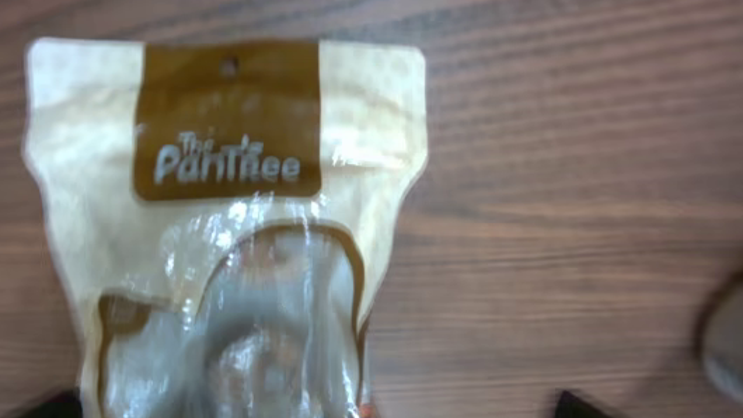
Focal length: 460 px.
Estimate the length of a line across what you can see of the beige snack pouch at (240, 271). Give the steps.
Actual size ~ 13.9 cm
Edge pixels: (58, 271), (382, 272)
Apparent size = sqrt((382 - 58)**2 + (272 - 271)**2) = 324 px
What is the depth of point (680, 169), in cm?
20.4
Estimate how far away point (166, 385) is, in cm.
19.4
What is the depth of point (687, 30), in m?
0.19
